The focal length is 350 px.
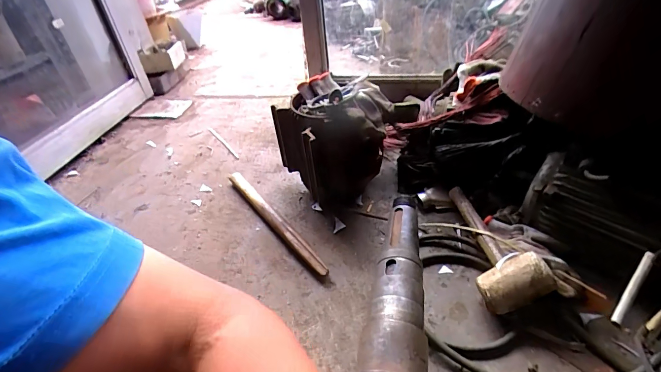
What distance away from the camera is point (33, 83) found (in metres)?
1.088

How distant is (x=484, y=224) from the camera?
0.705 meters

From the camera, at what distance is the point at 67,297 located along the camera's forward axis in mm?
153

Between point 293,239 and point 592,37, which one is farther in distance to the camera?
point 293,239

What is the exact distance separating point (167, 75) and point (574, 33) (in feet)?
4.904

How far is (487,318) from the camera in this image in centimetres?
58.1

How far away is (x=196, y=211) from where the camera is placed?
87.5 centimetres

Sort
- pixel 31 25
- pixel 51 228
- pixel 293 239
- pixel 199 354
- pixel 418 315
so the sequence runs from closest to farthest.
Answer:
pixel 51 228, pixel 199 354, pixel 418 315, pixel 293 239, pixel 31 25

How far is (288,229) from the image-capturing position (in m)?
0.740

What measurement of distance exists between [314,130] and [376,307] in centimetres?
38.0

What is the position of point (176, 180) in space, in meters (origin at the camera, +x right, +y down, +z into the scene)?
(-0.431, -0.016, 0.979)

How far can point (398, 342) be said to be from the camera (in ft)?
1.314

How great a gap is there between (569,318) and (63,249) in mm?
704

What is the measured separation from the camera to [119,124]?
1.314 metres

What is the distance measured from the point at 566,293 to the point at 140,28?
1.910 m

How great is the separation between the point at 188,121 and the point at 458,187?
95.7 cm

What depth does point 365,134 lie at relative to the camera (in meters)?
0.683

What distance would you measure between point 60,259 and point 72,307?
0.024 meters

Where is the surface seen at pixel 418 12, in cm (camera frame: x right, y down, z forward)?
(32.2, -63.9, 129.1)

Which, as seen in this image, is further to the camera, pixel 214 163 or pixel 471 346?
pixel 214 163

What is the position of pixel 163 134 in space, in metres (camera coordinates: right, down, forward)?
(-0.589, -0.180, 1.236)

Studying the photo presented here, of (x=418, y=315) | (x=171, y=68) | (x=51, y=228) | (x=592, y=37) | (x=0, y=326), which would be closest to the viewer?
(x=0, y=326)
